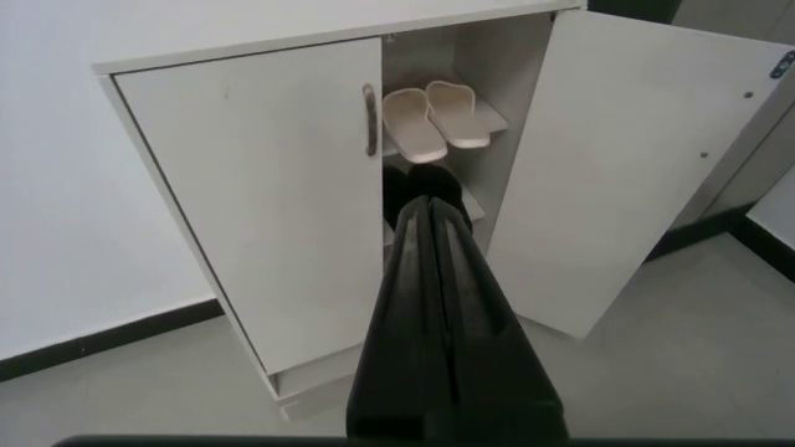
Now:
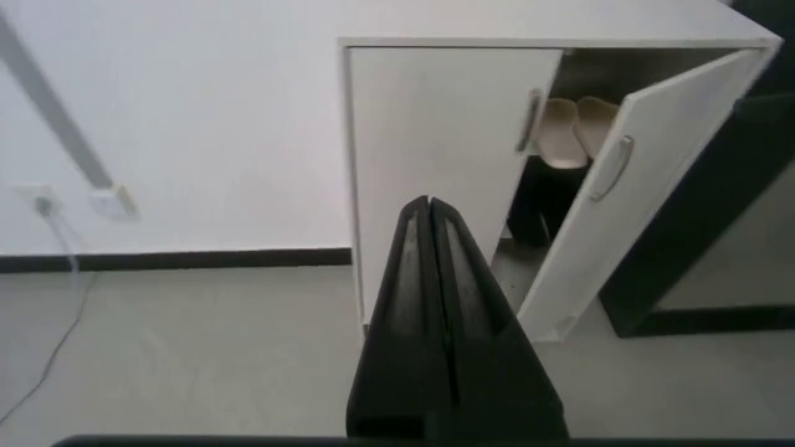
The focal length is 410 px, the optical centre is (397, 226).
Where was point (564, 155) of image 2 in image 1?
[425, 148]
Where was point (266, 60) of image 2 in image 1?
[59, 101]
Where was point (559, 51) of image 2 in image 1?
[379, 39]
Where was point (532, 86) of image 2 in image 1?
[363, 82]
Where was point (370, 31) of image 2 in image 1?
[133, 49]
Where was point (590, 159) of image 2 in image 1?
[453, 146]
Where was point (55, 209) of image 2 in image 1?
out of view
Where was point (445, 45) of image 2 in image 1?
[237, 51]
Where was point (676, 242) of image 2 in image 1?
hidden
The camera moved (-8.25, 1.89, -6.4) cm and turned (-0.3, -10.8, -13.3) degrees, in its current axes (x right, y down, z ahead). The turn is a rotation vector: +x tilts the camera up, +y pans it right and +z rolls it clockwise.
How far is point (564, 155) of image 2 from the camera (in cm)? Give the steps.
Same point in image 1: (425, 148)
Lens distortion: small
With the camera's turn undone = (425, 148) rotated by (0.3, 10.8, 13.3) degrees = (522, 161)
Parallax in x = 522 - 564 = -42 px
Pixels from centre = 522 - 397 = 125 px
Depth = (focal length * move right - pixels from centre * move ahead) / parallax = (410 * (-8.25) - 125 * (-6.4)) / (-42) = (-3382.5 - (-800)) / (-42) = -2582.5 / (-42) = 61.5 cm
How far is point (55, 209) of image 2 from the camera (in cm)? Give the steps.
Same point in image 1: out of view, so can't triangulate
Estimated depth: about 93.6 cm
